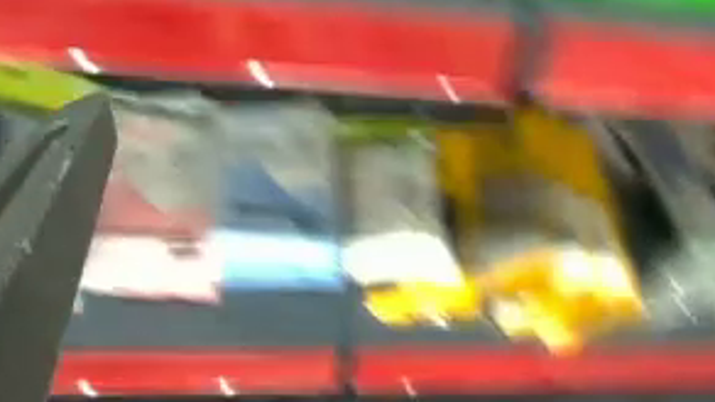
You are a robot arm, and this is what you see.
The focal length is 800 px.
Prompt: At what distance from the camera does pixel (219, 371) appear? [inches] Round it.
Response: 29 in.

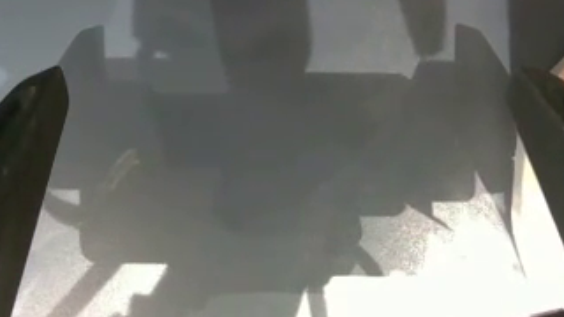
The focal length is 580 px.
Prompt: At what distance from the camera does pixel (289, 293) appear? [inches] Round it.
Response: 6 in.

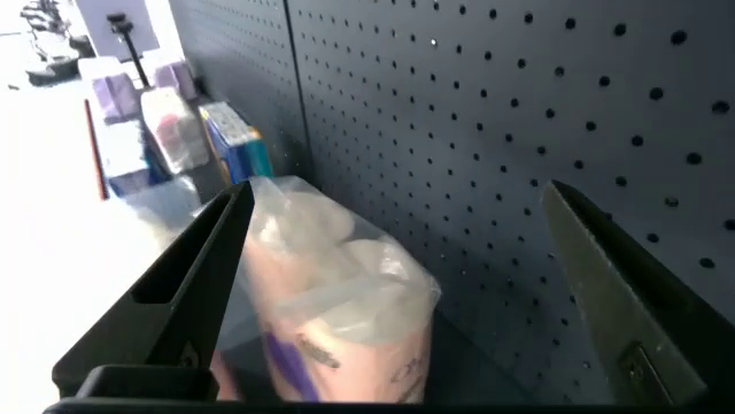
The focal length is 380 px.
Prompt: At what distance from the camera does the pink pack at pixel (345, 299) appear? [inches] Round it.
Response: 8 in.

